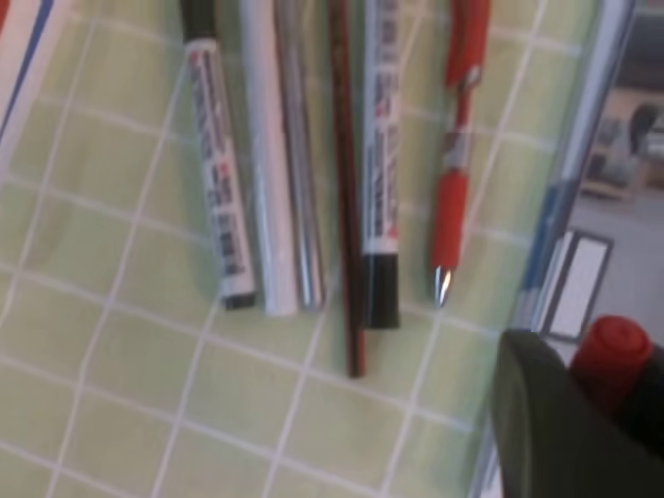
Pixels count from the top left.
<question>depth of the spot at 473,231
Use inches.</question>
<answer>About 10.3 in from the camera.</answer>
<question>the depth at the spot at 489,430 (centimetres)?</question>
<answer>25.5 cm.</answer>
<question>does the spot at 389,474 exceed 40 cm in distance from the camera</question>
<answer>no</answer>
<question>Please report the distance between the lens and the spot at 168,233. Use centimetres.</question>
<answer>Its depth is about 28.2 cm.</answer>
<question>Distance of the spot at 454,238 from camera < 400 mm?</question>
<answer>yes</answer>
